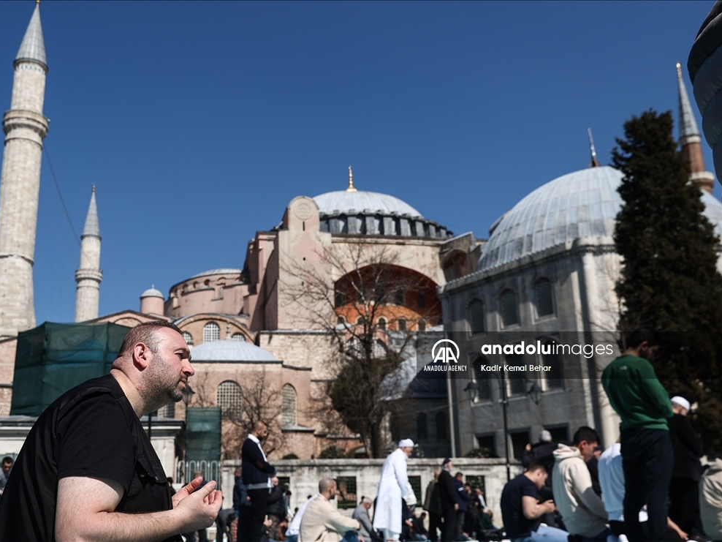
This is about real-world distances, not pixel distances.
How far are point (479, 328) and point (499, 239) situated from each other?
5.06 m

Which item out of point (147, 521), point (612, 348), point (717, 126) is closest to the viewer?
point (147, 521)

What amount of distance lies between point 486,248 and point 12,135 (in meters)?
23.7

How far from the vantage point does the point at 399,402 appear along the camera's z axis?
29.5 metres

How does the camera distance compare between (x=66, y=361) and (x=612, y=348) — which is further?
(x=612, y=348)

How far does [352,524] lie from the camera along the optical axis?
7109 mm

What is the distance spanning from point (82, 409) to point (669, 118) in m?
25.8

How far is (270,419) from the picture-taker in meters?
32.1

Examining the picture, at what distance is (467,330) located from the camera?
3075 centimetres

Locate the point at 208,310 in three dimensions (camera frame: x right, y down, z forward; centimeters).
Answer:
(-1106, 287, 5186)

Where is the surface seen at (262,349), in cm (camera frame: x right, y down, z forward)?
(-506, 406, 3678)

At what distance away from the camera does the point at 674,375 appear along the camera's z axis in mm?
20775

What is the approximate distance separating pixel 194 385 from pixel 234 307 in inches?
643

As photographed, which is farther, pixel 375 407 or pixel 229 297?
pixel 229 297

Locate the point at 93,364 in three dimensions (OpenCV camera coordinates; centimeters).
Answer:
(-703, 246, 1881)

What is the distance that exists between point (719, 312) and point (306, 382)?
20.4 meters

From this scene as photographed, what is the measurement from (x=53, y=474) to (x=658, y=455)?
385 cm

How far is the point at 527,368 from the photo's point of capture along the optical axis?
28429 mm

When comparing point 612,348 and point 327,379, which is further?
point 327,379

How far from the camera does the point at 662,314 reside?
21791 millimetres

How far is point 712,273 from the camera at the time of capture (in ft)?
74.2

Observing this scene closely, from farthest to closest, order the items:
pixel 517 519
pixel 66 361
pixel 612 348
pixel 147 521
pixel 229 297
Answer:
pixel 229 297 > pixel 612 348 > pixel 66 361 > pixel 517 519 > pixel 147 521

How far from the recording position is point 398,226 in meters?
51.5
